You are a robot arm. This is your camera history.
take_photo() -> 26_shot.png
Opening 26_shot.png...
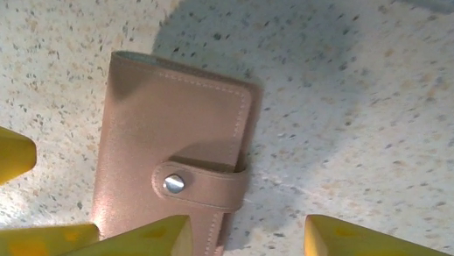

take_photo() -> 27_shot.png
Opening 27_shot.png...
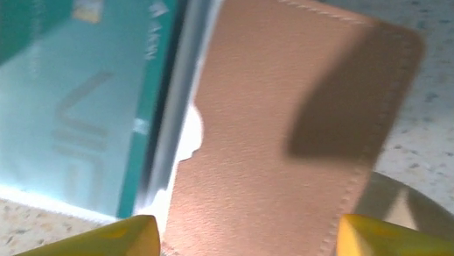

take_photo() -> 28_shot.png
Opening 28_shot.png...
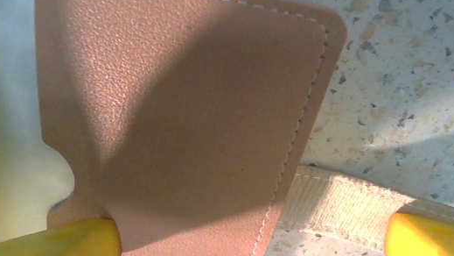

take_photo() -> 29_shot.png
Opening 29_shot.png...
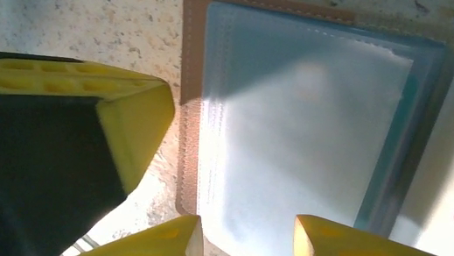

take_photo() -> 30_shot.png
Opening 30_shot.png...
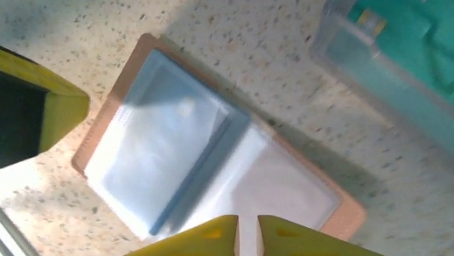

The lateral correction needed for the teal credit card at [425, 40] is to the right.
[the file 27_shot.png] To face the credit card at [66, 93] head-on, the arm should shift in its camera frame up.
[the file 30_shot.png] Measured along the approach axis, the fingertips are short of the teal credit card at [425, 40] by six centimetres.
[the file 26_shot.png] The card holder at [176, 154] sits eight centimetres from the gripper's fingertips.
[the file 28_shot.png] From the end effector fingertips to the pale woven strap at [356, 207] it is three centimetres.
